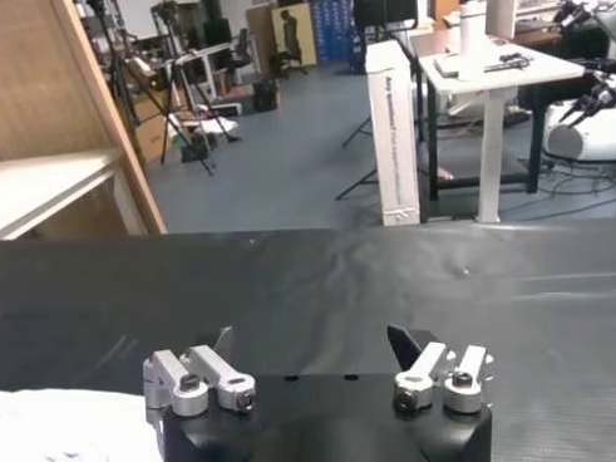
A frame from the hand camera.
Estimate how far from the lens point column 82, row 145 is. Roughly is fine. 1.6 m
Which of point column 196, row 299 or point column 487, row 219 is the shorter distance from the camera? point column 196, row 299
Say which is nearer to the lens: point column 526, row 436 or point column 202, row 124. point column 526, row 436
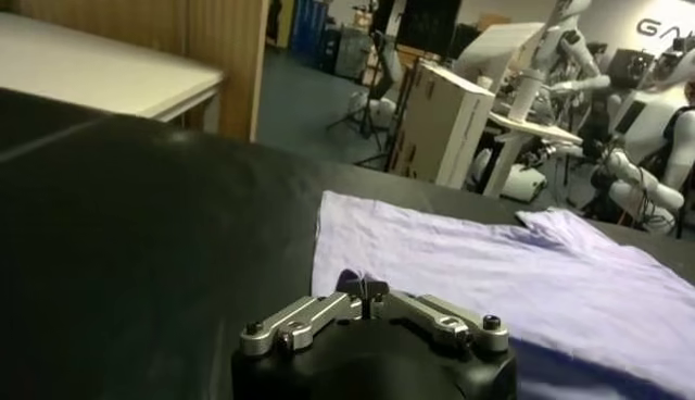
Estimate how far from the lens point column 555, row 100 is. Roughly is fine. 2.7 m
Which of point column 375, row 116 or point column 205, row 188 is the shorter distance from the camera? point column 205, row 188
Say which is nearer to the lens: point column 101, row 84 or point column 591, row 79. point column 101, row 84
